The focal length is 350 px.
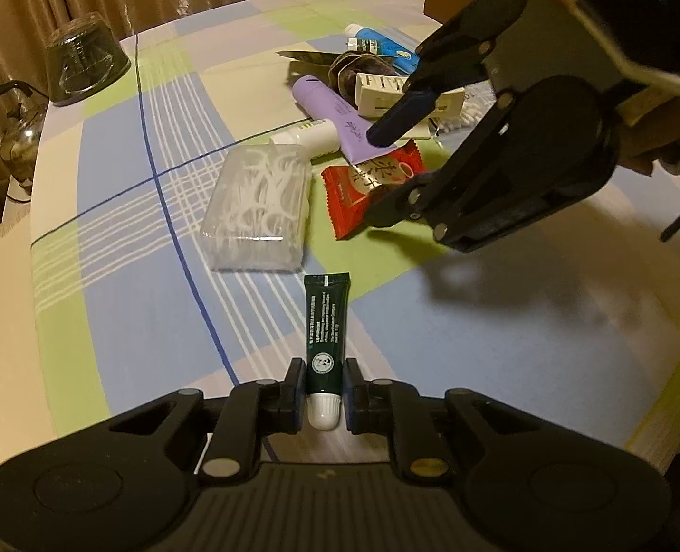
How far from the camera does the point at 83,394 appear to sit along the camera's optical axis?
154mm

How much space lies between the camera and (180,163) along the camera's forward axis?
250mm

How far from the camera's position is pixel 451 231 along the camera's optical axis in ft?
0.45

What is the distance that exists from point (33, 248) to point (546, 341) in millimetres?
371

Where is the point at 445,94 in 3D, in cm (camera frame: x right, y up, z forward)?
(8.2, 14.0, 23.9)

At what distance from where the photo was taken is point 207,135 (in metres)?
0.27

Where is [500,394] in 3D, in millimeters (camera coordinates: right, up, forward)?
(84, -61, 163)

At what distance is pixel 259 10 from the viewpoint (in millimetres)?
456

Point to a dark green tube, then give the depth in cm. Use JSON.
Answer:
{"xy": [326, 329], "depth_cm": 15.4}

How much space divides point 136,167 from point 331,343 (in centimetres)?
22.7

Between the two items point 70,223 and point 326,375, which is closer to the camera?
point 326,375

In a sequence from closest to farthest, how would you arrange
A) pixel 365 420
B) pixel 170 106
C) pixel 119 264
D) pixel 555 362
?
pixel 365 420, pixel 555 362, pixel 119 264, pixel 170 106

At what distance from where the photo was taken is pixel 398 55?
0.33 metres

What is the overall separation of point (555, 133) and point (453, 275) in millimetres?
122

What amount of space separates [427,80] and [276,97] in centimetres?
18.1

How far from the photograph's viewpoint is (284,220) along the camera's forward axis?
0.19 metres

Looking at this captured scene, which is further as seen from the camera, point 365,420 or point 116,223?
point 116,223

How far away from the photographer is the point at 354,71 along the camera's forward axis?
0.25 m
